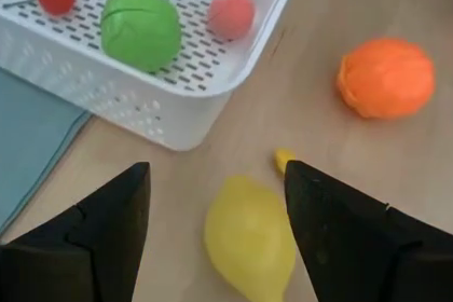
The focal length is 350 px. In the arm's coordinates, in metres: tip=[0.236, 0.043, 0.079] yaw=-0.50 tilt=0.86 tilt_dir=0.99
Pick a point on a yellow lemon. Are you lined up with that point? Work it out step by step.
Yellow lemon: pixel (247, 234)
Where the gripper would land if lowered straight down: (182, 233)
Gap right in the image ≈ 0.025 m
Gap up in the image ≈ -0.007 m
Image right, in the arm's axes = (cos(yaw), sin(yaw)) = (cos(-0.50), sin(-0.50)) = (0.878, -0.479)
Image up, in the arm's axes = (-sin(yaw), cos(yaw)) = (0.479, 0.878)
Move = gap right × image right + gap up × image up = 0.025 × (0.878, -0.479) + (-0.007) × (0.479, 0.878) = (0.019, -0.018) m
Target = tip + move = (0.236, 0.043) + (0.019, -0.018) = (0.255, 0.025) m
Length of the move = √(0.019² + (-0.018)²) = 0.026 m
Lined up (within 0.02 m)? 0.026 ≥ 0.02, so no
